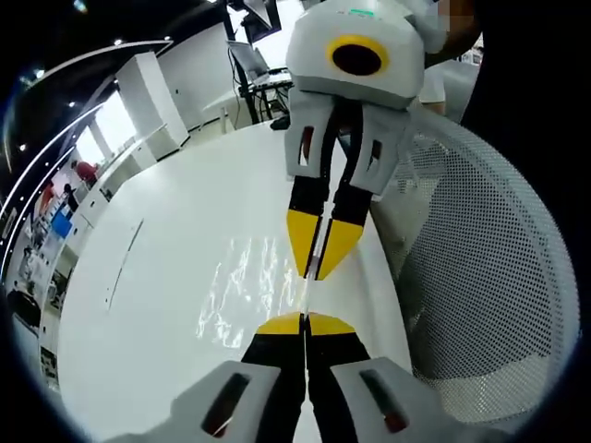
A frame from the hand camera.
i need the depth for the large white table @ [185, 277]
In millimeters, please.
Depth: 283 mm.
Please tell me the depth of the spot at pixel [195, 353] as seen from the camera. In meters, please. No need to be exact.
The spot at pixel [195, 353] sits about 0.19 m away.
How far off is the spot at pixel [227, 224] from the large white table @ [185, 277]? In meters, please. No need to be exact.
Somewhere around 0.13 m.
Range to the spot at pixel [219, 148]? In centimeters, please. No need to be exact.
62 cm or so.
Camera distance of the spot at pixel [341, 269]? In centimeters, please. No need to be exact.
It's 25 cm away.
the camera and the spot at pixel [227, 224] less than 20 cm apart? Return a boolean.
False
